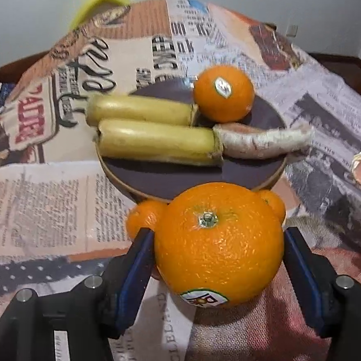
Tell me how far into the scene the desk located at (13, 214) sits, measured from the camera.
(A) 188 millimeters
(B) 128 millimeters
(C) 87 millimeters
(A) 188 millimeters
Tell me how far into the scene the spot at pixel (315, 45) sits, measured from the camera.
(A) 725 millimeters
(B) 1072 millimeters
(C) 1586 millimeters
(C) 1586 millimeters
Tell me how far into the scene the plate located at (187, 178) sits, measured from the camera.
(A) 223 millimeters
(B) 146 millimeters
(A) 223 millimeters
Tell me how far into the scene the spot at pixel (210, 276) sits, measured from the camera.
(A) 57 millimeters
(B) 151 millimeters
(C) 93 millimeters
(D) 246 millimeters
(C) 93 millimeters
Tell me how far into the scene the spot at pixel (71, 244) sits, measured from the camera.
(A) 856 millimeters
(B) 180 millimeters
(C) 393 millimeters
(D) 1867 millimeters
(B) 180 millimeters
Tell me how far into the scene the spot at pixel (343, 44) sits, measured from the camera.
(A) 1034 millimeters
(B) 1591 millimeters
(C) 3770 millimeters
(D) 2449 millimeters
(B) 1591 millimeters
